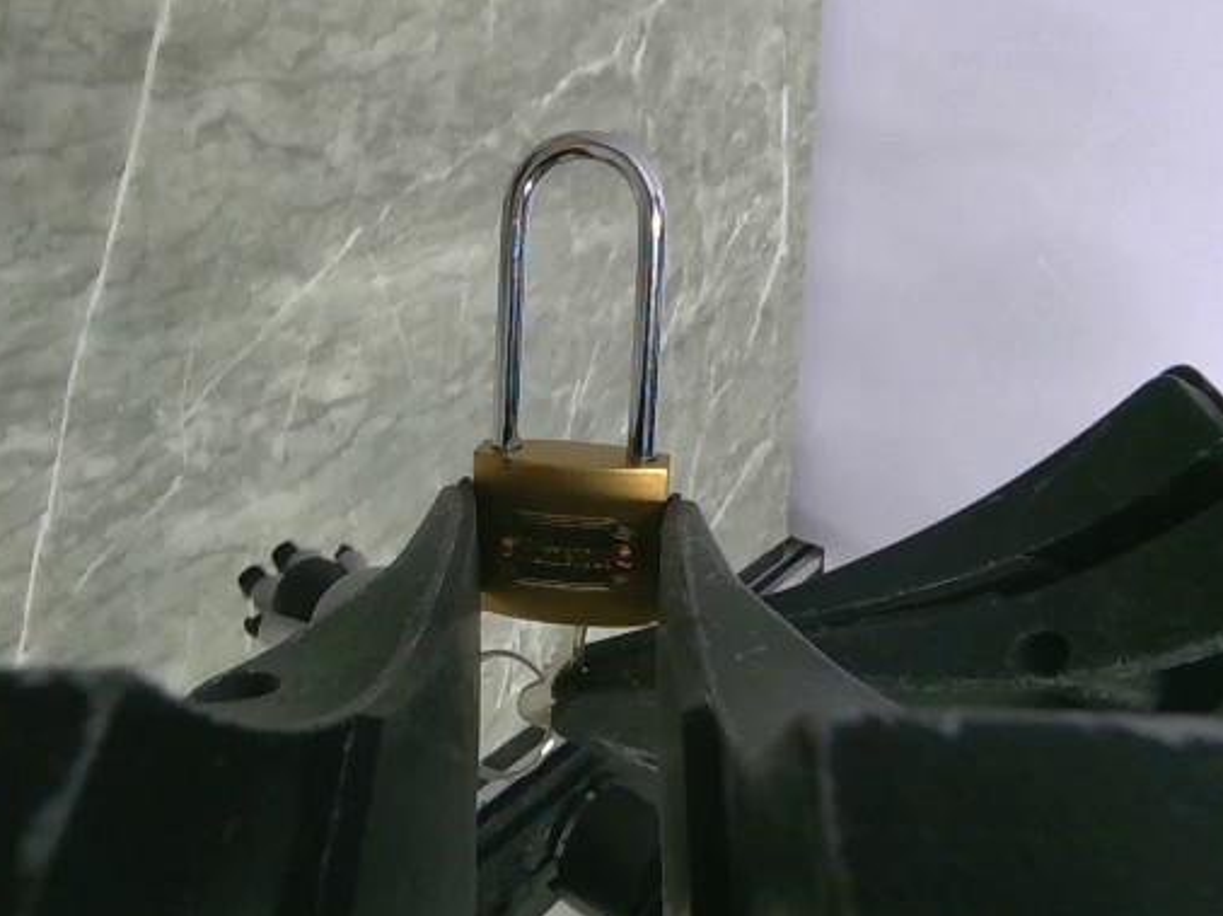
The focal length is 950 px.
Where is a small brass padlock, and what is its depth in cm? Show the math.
Position in the image: (571, 513)
Edge pixels: (571, 134), (571, 622)
Span in the image = 622 - 134 = 488 px
Physical span: about 7.1 cm
Distance = focal length * physical span / span in the image = 950 * 7.1 / 488 = 13.8 cm
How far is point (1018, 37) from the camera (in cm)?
54.5
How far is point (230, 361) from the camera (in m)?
0.31
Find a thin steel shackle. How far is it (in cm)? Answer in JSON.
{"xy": [615, 151], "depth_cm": 13.2}
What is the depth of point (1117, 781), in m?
0.03
